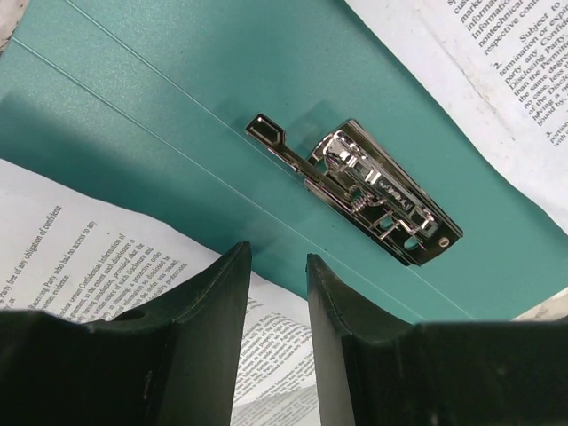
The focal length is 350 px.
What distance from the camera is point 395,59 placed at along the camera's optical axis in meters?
0.132

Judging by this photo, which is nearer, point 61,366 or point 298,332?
point 61,366

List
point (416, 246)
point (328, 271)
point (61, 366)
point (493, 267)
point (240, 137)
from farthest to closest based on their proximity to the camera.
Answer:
point (493, 267), point (416, 246), point (240, 137), point (328, 271), point (61, 366)

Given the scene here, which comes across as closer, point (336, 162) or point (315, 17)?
point (315, 17)

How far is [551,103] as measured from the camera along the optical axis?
0.502ft

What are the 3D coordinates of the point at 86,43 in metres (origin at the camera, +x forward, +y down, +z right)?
(0.116, -0.058, -0.067)

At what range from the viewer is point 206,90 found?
129 millimetres

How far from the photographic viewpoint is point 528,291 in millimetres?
228

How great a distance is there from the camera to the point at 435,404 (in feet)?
0.098

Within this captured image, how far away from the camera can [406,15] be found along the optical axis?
0.124 meters

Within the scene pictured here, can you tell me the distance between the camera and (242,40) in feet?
0.401

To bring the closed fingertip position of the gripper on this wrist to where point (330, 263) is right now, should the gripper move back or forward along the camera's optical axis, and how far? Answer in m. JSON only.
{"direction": "forward", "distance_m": 0.036}

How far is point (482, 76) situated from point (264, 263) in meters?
0.127

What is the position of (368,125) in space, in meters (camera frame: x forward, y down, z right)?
(0.145, -0.038, 0.034)

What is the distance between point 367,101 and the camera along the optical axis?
0.456ft

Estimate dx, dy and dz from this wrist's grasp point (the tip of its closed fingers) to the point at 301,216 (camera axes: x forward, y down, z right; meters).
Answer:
(0.017, -0.019, 0.013)

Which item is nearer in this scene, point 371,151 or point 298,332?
point 371,151

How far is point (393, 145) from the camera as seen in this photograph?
0.151 metres

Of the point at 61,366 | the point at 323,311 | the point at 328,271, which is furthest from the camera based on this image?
the point at 328,271

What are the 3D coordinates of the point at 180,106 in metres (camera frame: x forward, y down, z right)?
(0.131, -0.042, -0.040)

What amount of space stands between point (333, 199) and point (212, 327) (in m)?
0.084

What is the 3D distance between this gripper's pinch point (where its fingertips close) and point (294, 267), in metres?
0.036

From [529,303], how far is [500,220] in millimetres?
92

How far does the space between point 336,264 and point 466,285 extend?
0.089 metres

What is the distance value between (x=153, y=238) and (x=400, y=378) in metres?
0.140

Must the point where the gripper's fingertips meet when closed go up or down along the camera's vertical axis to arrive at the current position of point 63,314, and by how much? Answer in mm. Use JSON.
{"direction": "down", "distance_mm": 30}

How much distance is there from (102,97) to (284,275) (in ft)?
0.380
